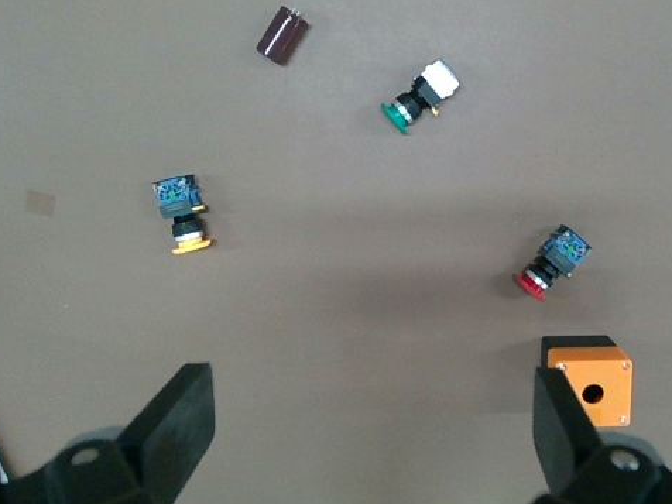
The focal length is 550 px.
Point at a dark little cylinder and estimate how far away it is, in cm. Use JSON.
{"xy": [284, 37], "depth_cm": 53.8}
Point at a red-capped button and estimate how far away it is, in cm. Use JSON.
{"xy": [552, 261], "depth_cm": 56.3}
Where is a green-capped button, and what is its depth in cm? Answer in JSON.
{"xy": [418, 98], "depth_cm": 54.5}
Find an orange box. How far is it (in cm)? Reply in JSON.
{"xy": [590, 377], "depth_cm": 54.6}
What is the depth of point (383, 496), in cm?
62.6
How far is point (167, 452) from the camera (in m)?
0.122
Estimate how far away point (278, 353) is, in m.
0.604
